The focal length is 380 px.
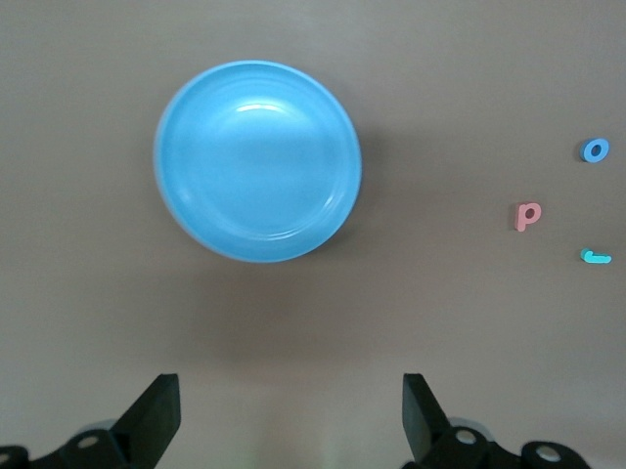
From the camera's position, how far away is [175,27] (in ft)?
1.12

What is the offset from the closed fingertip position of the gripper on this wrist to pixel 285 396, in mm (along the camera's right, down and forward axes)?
(-31, 149, 341)

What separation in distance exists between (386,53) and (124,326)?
42.4cm

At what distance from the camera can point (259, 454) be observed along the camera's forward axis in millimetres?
548

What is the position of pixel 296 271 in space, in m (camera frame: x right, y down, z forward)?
(-0.022, 0.037, 0.436)

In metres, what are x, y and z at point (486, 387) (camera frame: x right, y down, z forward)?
(0.230, 0.201, 0.508)

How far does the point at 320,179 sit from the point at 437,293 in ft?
0.65

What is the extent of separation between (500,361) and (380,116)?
352 millimetres

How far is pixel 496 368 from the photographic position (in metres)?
0.50

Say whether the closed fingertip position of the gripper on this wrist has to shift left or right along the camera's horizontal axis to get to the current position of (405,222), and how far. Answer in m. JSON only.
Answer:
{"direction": "right", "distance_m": 0.108}

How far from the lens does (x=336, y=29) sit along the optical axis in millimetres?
344

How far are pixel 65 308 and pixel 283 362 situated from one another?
27.0 centimetres

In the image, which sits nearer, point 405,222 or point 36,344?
point 405,222

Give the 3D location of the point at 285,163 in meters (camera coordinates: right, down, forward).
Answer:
(-0.031, -0.076, 0.385)

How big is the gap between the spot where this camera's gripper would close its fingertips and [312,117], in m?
0.27

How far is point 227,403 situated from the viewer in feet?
1.67

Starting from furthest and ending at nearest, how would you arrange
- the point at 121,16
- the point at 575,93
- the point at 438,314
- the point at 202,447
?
the point at 202,447, the point at 438,314, the point at 575,93, the point at 121,16

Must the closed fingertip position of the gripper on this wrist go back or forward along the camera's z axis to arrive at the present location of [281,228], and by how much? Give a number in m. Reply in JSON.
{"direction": "forward", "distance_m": 0.243}

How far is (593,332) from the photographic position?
1.571 ft

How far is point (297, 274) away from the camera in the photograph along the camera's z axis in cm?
43.7

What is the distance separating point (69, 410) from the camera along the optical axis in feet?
1.67

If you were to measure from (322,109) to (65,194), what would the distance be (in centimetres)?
28.3

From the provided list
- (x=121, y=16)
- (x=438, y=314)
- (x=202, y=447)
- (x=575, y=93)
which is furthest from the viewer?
(x=202, y=447)

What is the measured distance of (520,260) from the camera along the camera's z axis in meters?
0.44

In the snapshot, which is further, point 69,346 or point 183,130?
point 69,346

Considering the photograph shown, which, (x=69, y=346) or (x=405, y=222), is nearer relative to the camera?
(x=405, y=222)

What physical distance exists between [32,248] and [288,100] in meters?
0.33
